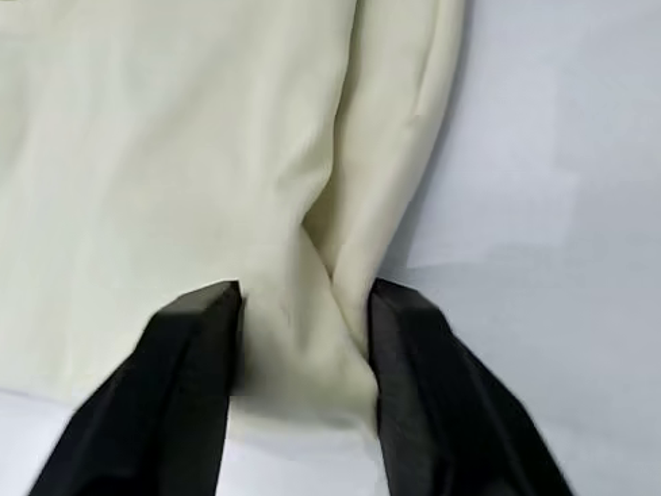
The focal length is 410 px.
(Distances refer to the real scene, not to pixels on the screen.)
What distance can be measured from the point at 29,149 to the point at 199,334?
158mm

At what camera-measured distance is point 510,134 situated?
0.337 ft

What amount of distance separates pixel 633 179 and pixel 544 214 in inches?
0.74

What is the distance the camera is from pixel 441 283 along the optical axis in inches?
3.88

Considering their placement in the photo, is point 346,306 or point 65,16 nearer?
point 346,306

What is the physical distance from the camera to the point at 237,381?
84 millimetres

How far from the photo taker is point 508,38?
109mm

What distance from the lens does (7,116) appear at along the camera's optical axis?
0.187 m

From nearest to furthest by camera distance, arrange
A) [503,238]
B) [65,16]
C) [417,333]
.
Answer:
1. [417,333]
2. [503,238]
3. [65,16]

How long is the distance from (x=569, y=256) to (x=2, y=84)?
9.38 inches

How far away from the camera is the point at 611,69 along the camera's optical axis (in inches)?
3.84

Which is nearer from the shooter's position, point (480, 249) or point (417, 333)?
point (417, 333)

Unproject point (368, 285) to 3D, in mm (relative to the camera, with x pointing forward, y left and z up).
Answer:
(91, -8, -9)

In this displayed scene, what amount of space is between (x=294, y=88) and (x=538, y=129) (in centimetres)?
6.1

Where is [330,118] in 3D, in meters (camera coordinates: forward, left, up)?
(0.106, 0.000, 0.032)

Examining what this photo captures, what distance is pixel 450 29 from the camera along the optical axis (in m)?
0.108

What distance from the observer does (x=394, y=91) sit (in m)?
0.107

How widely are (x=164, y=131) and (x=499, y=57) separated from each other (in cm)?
9.8

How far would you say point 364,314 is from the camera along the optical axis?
8.8 cm

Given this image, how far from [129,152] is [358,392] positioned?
0.108 meters

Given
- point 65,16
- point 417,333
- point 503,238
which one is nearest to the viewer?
point 417,333

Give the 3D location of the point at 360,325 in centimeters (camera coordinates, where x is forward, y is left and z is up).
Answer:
(8.7, -0.6, -1.7)
